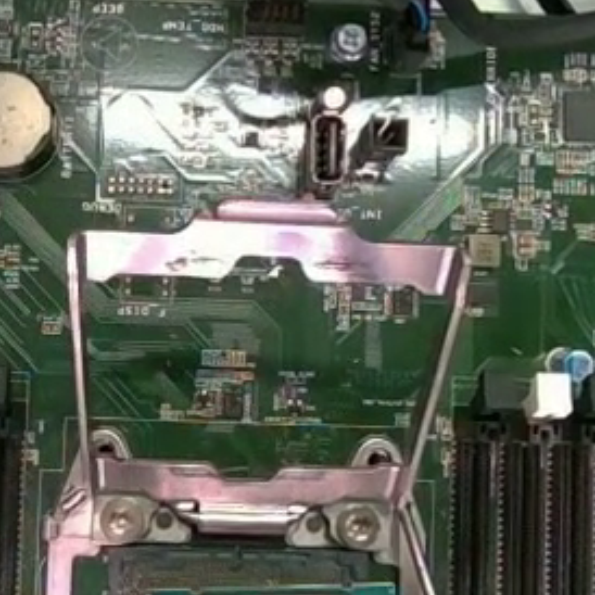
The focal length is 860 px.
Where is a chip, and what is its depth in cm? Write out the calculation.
Position in the image: (589, 111)
Endpoints: (588, 90), (588, 144)
Size in the image = 144 - 90 = 54 px
True size ~ 1.2 cm
Depth = focal length * true size / size in the image = 860 * 1.2 / 54 = 19.1 cm
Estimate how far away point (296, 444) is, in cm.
17.7
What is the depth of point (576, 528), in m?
0.173
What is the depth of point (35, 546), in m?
0.172
